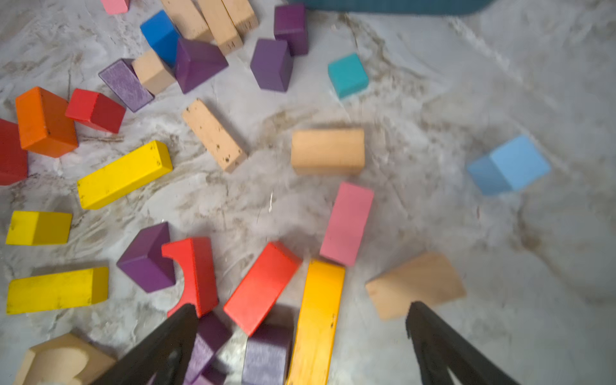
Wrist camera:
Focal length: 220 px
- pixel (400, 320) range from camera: 172 millimetres.
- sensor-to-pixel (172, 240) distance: 208 millimetres.
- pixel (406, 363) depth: 167 millimetres.
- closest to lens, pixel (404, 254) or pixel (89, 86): Pixel (404, 254).
